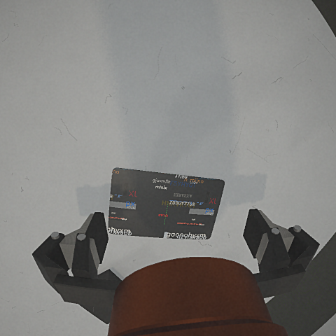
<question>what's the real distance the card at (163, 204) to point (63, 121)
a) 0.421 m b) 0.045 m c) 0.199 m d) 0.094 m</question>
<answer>d</answer>
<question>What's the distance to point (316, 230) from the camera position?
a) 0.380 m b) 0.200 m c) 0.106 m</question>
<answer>b</answer>
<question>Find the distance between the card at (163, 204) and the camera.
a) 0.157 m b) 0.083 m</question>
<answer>a</answer>
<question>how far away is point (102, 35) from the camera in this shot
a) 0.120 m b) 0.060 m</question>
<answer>a</answer>
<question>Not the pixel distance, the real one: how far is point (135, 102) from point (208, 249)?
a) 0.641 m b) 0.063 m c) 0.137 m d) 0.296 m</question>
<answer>c</answer>
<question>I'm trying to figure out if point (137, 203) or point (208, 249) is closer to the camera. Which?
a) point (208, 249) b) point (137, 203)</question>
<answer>b</answer>
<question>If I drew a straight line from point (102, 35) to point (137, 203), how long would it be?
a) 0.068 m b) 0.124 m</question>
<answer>b</answer>
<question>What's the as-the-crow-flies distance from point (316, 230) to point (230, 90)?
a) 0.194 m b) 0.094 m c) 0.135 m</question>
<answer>a</answer>
